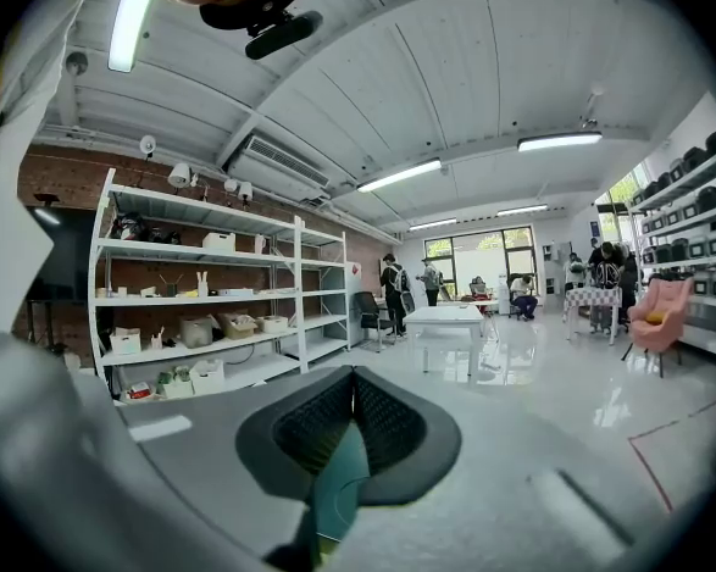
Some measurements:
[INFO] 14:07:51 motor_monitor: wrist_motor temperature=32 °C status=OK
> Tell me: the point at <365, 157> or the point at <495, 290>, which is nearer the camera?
the point at <365, 157>
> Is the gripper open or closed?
Closed, or nearly so
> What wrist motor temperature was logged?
The logged wrist motor temperature was 32 °C.
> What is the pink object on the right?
It is an armchair with thin legs.
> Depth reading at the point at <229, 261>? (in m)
1.77 m
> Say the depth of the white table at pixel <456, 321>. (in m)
1.21 m
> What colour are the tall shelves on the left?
The tall shelves on the left are white.
